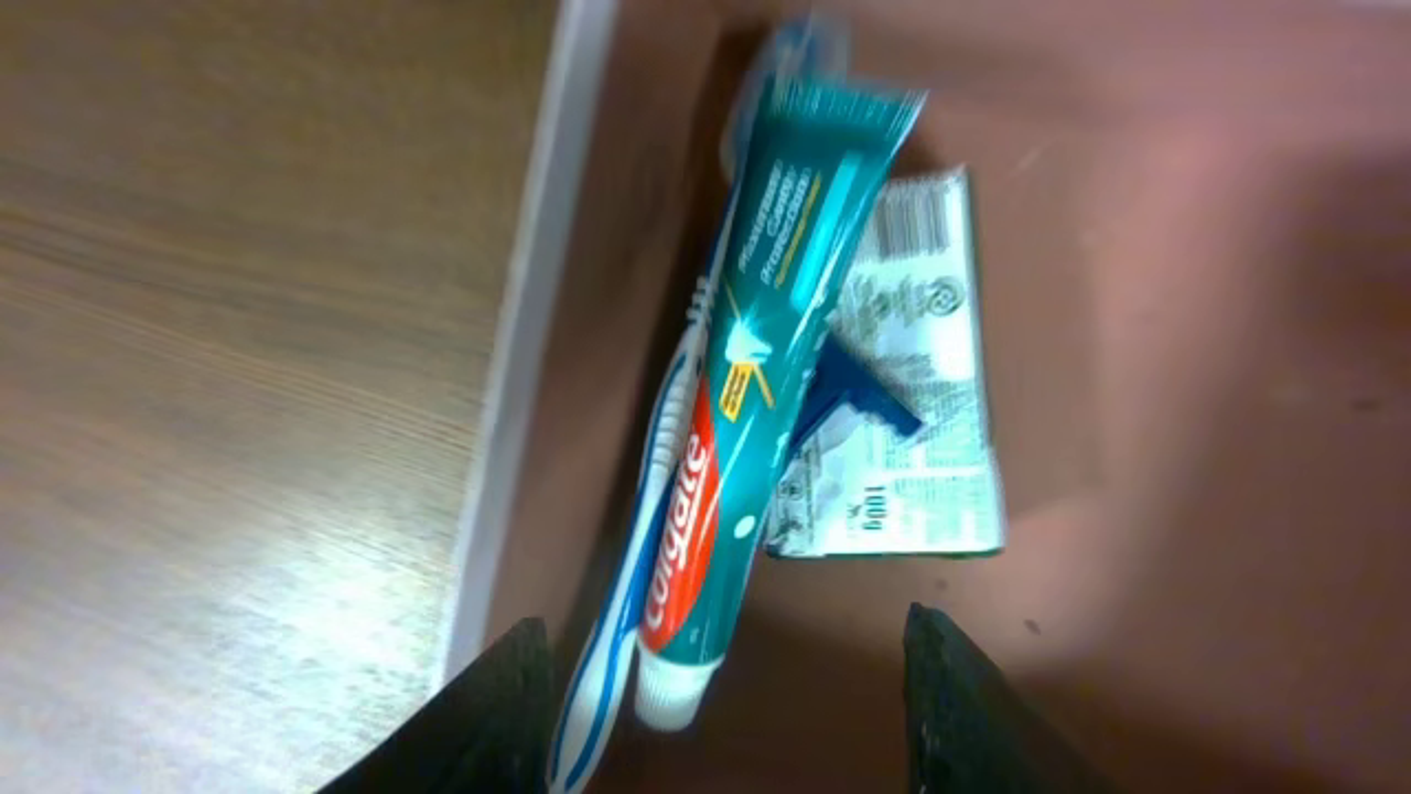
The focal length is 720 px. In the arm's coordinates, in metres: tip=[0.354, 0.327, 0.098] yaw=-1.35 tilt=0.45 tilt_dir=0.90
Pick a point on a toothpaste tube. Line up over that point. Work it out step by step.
Toothpaste tube: pixel (830, 124)
Going straight down, the gripper lands at: (797, 515)
Error right in the picture ≈ 0.011 m
Error up in the picture ≈ 0.081 m
Picture right, in the arm's axes = (cos(yaw), sin(yaw)) = (cos(-1.35), sin(-1.35)) = (0.219, -0.976)
Picture up, in the arm's axes = (-sin(yaw), cos(yaw)) = (0.976, 0.219)
Move = error right × picture right + error up × picture up = 0.011 × (0.219, -0.976) + 0.081 × (0.976, 0.219) = (0.081, 0.007) m
New position = tip + move = (0.354, 0.327) + (0.081, 0.007) = (0.435, 0.334) m
Distance to move = √(0.081² + 0.007²) = 0.081 m
Lined up already (within 0.02 m)? 0.081 ≥ 0.02, so no
